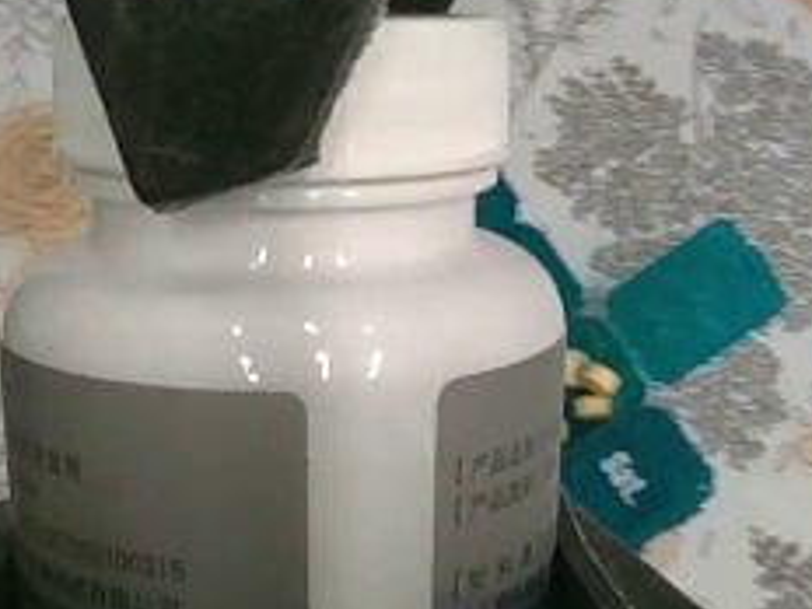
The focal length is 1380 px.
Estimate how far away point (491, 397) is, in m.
0.108
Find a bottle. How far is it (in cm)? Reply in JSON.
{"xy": [285, 390], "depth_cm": 10.2}
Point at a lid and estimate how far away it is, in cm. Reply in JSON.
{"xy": [418, 110], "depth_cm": 10.5}
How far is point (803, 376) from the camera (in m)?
0.378
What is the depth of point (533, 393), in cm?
11.3
